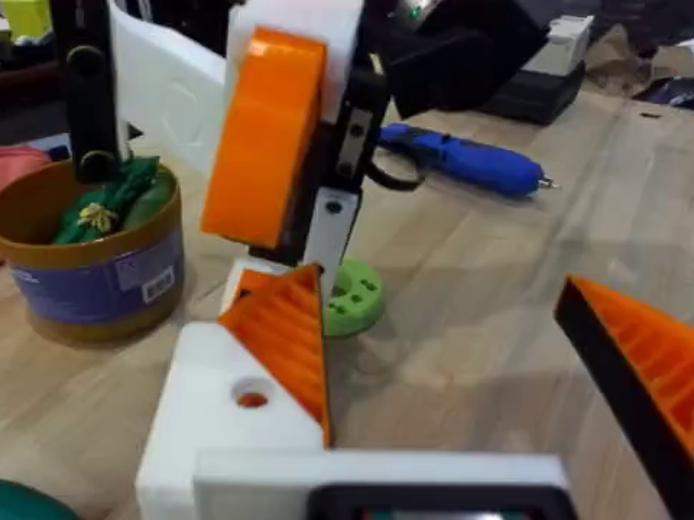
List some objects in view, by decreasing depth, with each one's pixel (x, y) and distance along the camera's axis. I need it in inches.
- blue screwdriver: [505, 172], 22.3 in
- green round object: [356, 304], 16.1 in
- dark green object: [159, 194], 15.2 in
- dark green object: [100, 213], 14.4 in

